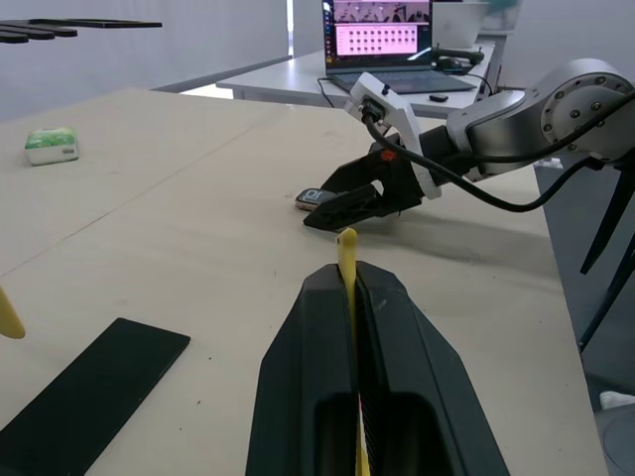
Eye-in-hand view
deeper of the spot at 576,373 and the spot at 357,24: the spot at 357,24
est. distance the spot at 536,351 to the spot at 576,373: 2.3 centimeters
the spot at 536,351 z distance from camera: 23.7 centimeters
